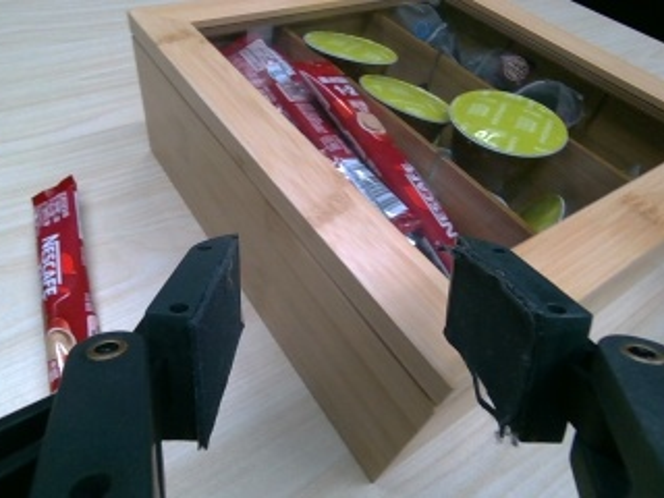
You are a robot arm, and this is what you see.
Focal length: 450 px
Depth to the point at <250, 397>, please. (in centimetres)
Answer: 18.8 cm
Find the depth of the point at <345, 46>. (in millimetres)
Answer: 245 mm
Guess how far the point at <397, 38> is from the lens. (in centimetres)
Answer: 27.7 cm
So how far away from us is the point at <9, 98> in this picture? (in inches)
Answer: 11.6 in
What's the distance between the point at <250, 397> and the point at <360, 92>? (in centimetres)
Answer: 14.8 cm
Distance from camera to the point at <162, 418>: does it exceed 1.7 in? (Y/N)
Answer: Y
